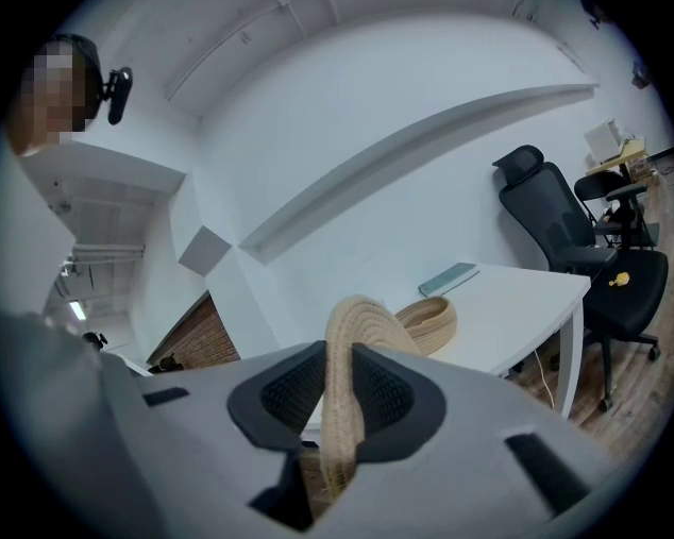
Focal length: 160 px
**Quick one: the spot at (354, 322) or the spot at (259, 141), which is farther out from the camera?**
spot at (259, 141)

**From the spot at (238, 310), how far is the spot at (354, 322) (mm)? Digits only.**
985

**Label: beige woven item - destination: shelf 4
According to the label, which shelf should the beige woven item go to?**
It should go to shelf 4.

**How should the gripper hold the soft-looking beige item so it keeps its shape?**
Grip it gently but securely, without squeezing it flat.

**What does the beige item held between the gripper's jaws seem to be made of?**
Woven or coiled fibre

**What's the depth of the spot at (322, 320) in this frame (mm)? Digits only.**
930

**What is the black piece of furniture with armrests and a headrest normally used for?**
It is normally used for sitting on, such as when working at a desk.

